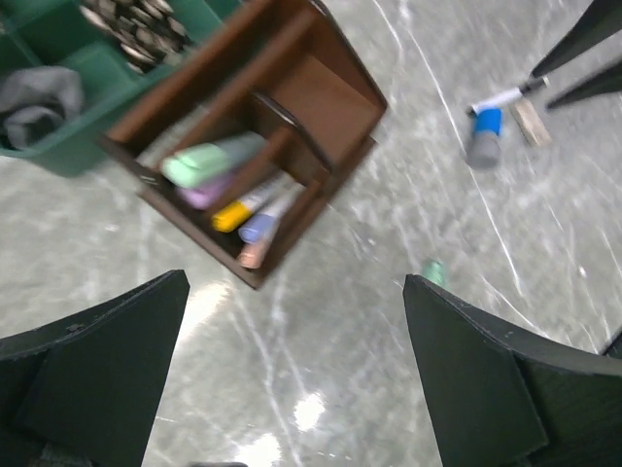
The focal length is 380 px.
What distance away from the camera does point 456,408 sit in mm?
96

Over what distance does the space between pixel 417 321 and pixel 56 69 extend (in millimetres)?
326

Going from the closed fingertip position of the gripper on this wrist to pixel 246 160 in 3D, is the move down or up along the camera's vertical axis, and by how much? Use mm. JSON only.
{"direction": "up", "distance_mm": 78}

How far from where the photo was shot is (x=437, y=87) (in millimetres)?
441

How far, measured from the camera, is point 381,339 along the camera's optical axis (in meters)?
0.380

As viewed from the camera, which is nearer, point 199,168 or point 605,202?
point 199,168

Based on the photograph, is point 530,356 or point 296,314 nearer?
point 530,356

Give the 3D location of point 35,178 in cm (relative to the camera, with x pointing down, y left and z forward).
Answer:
(-5.5, 26.4, 36.3)

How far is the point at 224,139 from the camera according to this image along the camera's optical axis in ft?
0.973

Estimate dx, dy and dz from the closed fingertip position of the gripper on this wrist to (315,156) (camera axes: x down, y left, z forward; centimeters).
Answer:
(-8.0, -1.0, 15.1)

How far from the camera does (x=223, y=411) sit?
0.349m

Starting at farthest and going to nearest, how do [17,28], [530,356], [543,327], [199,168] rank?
[543,327] → [17,28] → [199,168] → [530,356]

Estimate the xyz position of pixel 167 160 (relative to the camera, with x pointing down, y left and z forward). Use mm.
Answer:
(-49, 93, 247)

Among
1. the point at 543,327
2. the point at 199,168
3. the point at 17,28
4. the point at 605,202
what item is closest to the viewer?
the point at 199,168

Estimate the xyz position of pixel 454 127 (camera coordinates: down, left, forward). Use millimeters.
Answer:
(-124, -166, 434)

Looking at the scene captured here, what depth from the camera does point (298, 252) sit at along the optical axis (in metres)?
0.384

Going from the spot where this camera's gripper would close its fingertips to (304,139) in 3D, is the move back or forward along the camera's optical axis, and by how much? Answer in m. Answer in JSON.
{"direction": "forward", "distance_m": 0.144}

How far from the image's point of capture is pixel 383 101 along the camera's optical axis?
0.323 metres

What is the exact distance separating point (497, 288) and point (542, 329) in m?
0.066

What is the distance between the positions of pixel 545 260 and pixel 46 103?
1.662 ft

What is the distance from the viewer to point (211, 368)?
1.162ft

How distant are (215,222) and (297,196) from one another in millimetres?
93

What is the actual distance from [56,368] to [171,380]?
0.304 metres

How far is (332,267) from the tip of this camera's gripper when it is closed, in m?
0.240

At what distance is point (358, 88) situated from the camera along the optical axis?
323 millimetres

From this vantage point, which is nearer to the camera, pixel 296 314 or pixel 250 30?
pixel 250 30

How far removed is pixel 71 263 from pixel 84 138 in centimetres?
11.9
